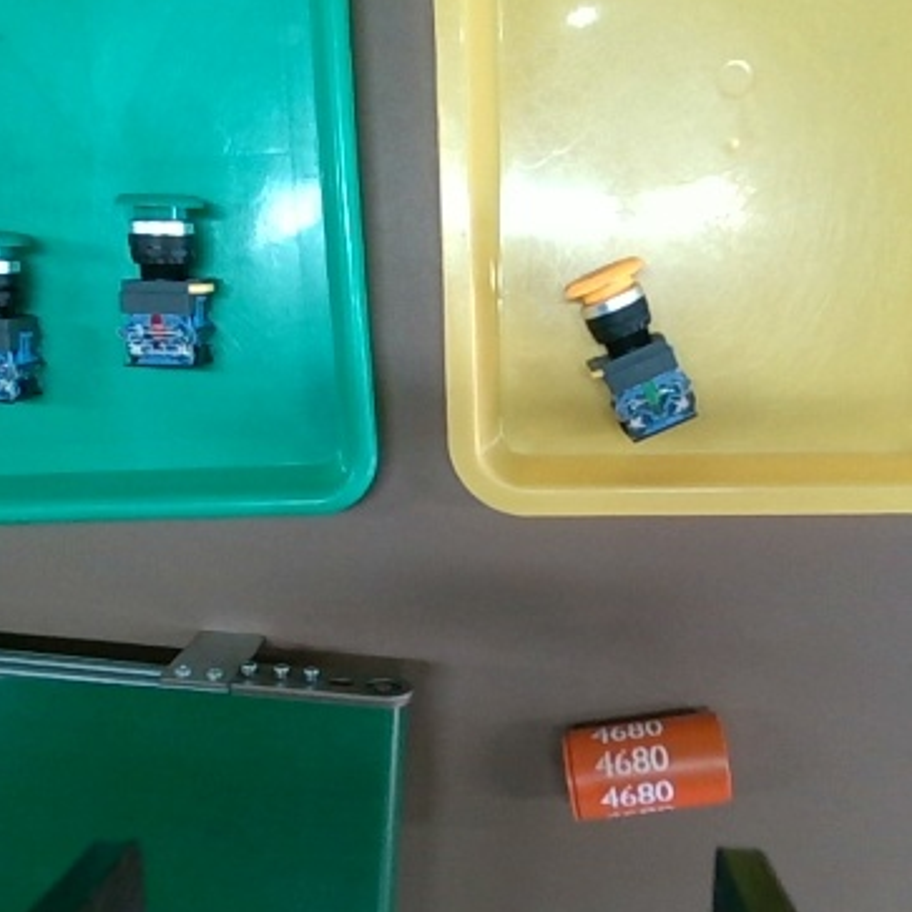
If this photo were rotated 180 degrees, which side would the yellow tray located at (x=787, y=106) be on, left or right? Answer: left
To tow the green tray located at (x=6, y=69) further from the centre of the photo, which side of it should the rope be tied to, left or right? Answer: left
